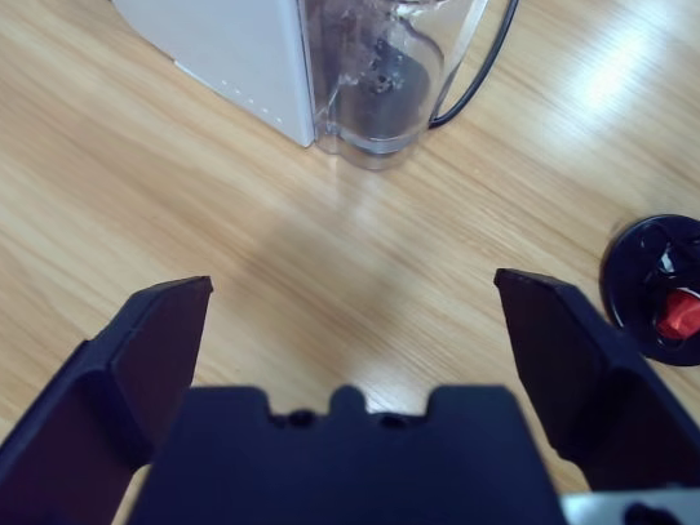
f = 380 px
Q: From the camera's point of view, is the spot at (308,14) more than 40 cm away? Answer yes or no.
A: No.
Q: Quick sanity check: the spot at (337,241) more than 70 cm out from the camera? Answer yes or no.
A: No.
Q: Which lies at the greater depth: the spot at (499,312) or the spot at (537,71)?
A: spot at (537,71)
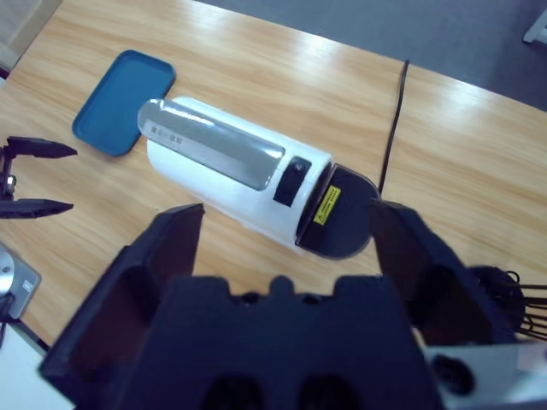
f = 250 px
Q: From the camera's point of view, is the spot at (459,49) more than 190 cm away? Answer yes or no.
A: No.
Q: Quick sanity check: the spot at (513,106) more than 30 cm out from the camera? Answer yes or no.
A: Yes.
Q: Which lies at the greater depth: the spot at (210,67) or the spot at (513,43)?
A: spot at (513,43)
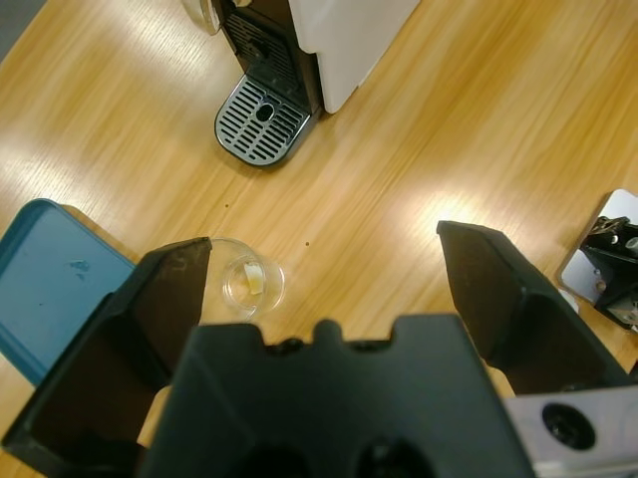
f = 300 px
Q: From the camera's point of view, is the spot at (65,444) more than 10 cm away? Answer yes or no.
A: No.
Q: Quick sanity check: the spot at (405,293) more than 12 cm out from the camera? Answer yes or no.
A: Yes.
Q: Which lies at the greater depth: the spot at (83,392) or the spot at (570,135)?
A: spot at (570,135)
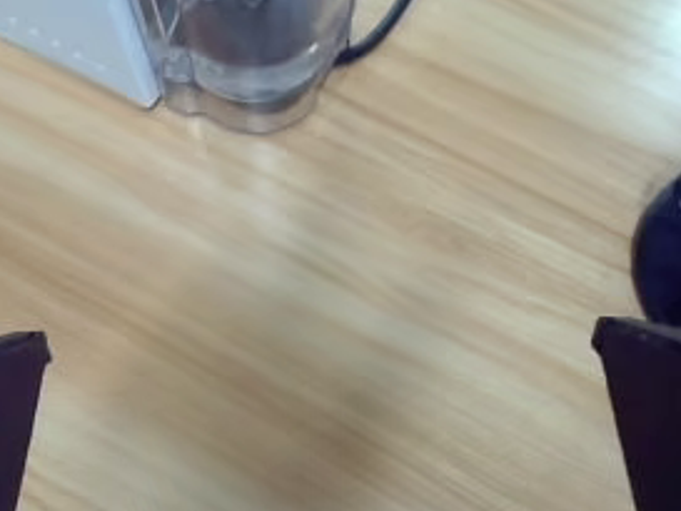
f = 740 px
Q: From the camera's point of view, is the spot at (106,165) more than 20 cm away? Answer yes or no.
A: Yes.
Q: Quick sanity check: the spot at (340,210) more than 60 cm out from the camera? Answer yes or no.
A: No.
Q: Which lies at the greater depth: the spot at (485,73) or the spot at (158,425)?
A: spot at (485,73)
